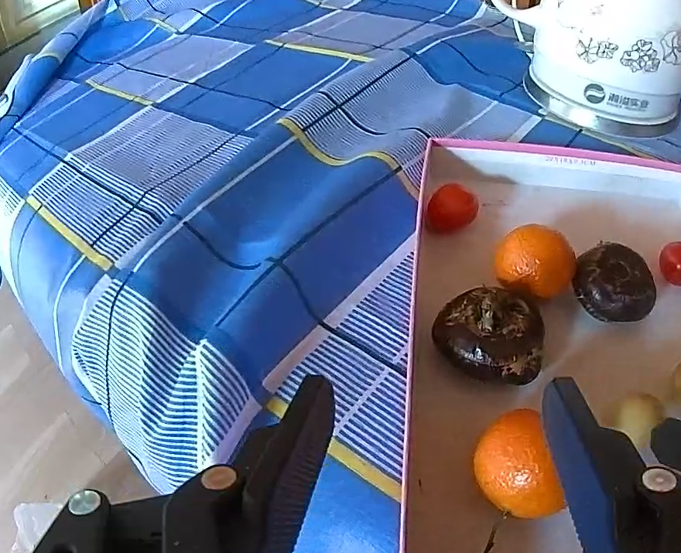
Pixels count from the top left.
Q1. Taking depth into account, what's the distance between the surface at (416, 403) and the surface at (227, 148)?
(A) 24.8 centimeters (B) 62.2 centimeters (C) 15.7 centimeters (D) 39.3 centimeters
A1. (A) 24.8 centimeters

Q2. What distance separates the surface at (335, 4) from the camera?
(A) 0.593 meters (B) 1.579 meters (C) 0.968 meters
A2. (A) 0.593 meters

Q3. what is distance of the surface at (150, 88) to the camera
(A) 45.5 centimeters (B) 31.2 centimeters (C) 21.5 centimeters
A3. (A) 45.5 centimeters

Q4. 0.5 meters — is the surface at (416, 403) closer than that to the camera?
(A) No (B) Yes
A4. (B) Yes

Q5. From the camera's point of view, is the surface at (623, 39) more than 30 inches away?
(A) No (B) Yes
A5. (A) No

